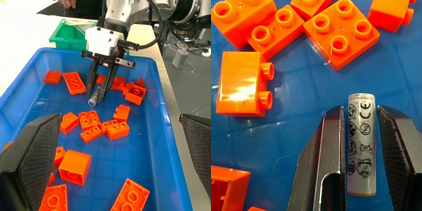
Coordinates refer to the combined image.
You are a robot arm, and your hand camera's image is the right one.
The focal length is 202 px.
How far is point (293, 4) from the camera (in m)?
0.126
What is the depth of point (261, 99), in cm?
10.8
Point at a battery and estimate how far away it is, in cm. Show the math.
Position in the image: (362, 142)
Opposite edges: (361, 93), (361, 195)
Size in the image = 195 - 93 = 102 px
Actual size ≈ 5.1 cm
Distance from the camera = focal length * actual size / size in the image = 202 * 5.1 / 102 = 10.1 cm
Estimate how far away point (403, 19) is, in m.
0.132
